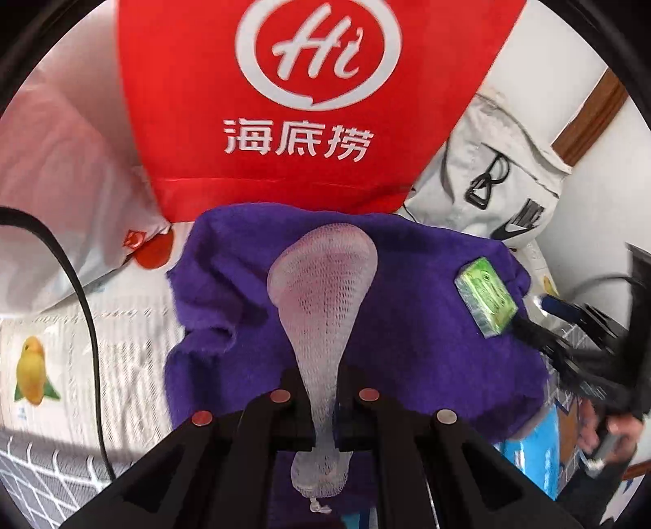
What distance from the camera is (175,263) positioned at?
178 millimetres

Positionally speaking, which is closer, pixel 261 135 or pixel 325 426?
pixel 325 426

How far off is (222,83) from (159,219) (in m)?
0.14

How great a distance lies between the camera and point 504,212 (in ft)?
0.71

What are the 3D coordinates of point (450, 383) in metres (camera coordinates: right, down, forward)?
(0.115, 0.090, 0.189)

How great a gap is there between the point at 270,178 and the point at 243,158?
26 millimetres

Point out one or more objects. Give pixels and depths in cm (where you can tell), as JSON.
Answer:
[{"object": "red bag", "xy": [309, 101], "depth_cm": 11.5}, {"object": "white foam net sleeve", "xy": [325, 285]}, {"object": "grey checked cloth", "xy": [44, 467]}]

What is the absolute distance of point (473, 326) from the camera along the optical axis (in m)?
0.22

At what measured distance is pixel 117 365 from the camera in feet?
0.43

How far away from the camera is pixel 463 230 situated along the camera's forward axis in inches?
9.39

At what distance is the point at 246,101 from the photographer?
0.11 meters

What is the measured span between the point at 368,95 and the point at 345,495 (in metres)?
0.24

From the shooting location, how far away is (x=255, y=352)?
0.16 metres

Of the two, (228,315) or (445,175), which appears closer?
(228,315)

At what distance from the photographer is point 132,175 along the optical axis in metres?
0.15

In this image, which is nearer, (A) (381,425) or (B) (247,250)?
(A) (381,425)

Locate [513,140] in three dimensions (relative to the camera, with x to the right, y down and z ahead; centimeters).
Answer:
(19.6, -14.4, 16.6)

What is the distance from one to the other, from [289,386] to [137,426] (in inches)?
5.51
